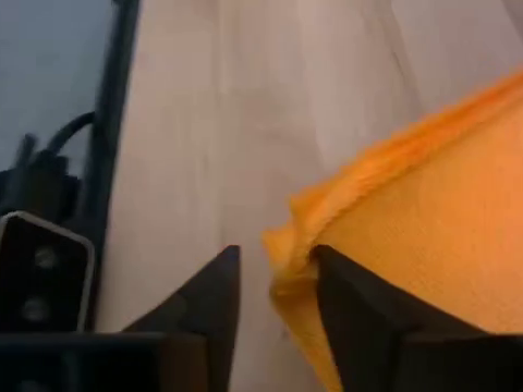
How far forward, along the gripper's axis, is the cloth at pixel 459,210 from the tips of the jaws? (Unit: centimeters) 1.9 centimeters ahead.
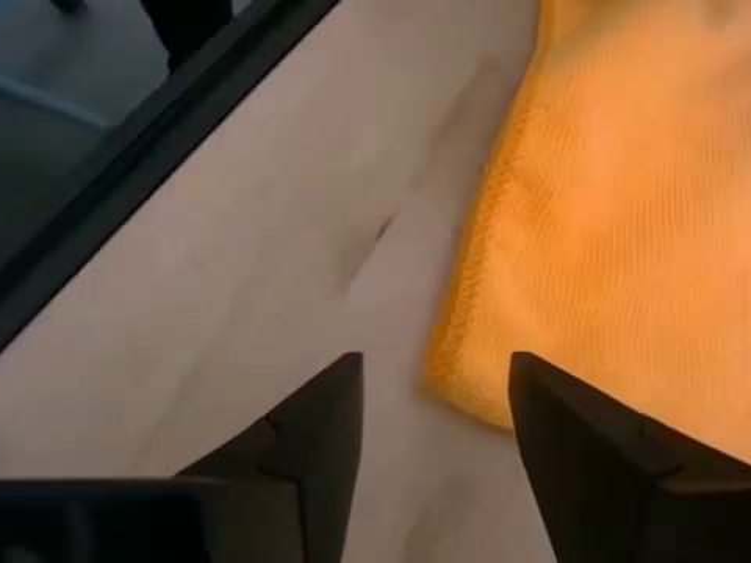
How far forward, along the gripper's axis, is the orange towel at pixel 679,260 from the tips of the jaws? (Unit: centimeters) 5.4 centimeters ahead.
